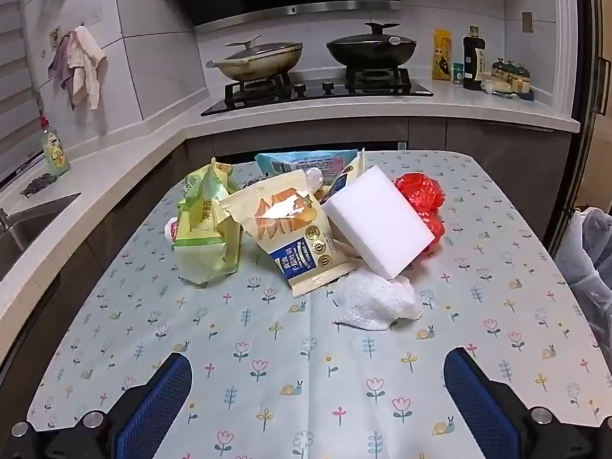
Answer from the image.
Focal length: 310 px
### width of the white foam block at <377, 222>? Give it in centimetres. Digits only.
9.8

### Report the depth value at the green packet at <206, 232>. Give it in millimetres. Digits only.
344

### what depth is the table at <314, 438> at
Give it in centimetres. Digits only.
22.0

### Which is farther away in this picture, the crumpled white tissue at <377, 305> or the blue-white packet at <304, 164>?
blue-white packet

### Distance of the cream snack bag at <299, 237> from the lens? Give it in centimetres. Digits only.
34.8

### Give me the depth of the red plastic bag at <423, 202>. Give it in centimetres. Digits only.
36.9

